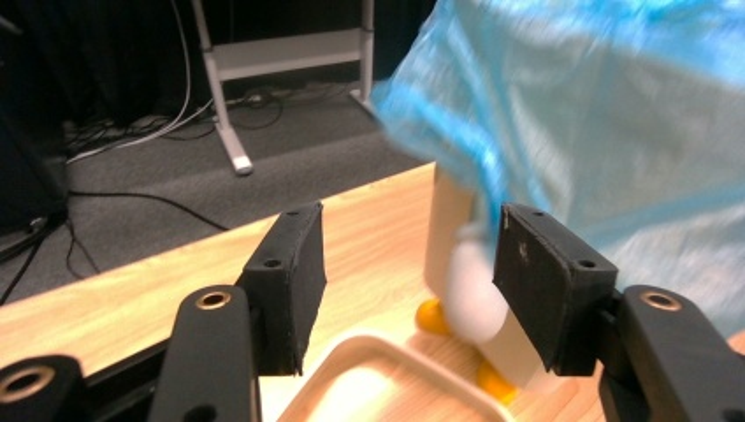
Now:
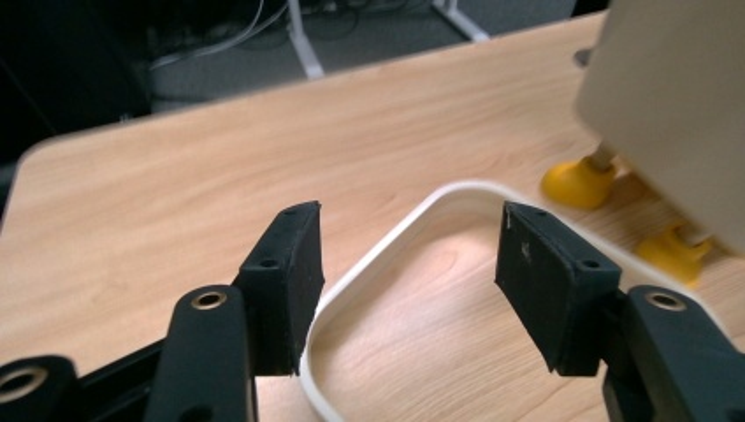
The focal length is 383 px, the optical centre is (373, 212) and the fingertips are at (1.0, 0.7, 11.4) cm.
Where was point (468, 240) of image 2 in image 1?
[363, 370]
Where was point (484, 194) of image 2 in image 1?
[370, 339]
